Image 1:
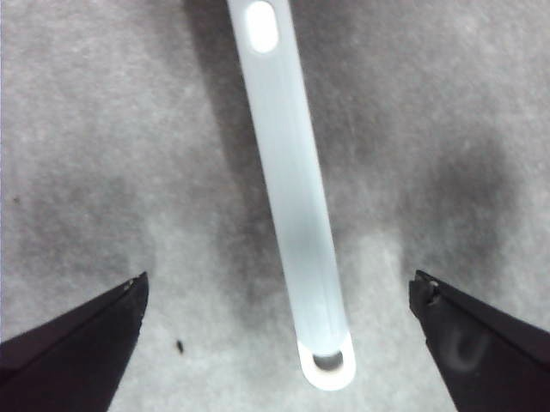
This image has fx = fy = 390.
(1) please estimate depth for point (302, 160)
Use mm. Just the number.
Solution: 124
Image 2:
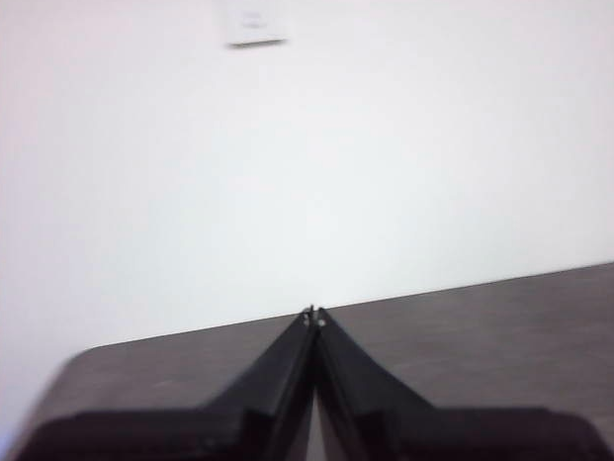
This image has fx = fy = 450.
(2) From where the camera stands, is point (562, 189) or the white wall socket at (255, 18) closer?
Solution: white wall socket at (255, 18)
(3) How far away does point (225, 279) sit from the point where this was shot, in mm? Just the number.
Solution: 776
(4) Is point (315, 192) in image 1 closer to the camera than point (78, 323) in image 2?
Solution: yes
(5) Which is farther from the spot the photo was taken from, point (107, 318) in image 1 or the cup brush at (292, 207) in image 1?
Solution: cup brush at (292, 207) in image 1
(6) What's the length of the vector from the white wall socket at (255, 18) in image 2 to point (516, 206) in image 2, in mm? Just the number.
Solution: 546
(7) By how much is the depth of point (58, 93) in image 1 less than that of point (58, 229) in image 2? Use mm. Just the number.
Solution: 583
